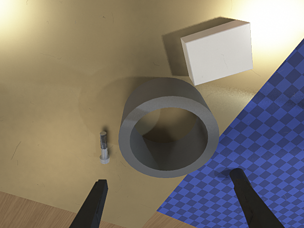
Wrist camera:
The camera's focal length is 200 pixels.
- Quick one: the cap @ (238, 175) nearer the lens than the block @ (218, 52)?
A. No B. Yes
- A.
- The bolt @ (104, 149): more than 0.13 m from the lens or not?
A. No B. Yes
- B.
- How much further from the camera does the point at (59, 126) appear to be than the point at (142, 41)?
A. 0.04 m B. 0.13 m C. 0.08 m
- A.
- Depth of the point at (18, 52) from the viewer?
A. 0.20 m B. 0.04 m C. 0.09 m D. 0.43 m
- A.
